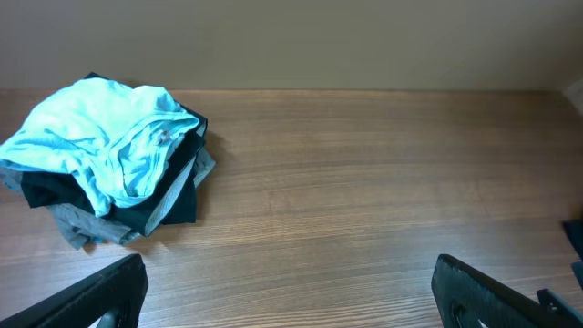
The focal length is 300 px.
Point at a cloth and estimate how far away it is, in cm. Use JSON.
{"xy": [100, 135], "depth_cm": 42.2}
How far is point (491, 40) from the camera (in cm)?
68.3
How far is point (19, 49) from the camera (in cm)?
55.1
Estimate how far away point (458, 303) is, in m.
0.082
